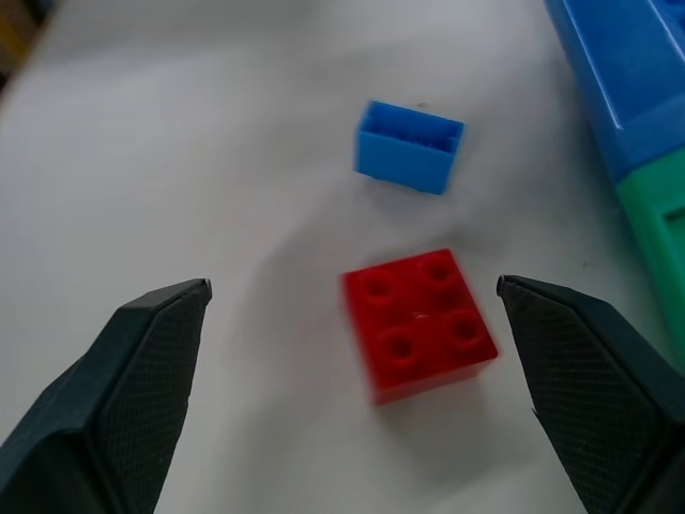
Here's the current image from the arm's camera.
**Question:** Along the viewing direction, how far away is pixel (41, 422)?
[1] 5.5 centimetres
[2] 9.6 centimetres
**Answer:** 1

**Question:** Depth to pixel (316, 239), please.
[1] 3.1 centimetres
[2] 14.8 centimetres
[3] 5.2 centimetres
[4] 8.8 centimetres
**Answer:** 2

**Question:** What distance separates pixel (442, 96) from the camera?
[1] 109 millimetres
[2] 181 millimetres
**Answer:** 2

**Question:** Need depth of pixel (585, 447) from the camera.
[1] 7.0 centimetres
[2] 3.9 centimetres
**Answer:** 1

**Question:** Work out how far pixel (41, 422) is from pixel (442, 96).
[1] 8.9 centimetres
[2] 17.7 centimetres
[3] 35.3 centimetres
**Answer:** 2

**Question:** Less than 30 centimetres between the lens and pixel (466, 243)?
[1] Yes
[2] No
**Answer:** 1

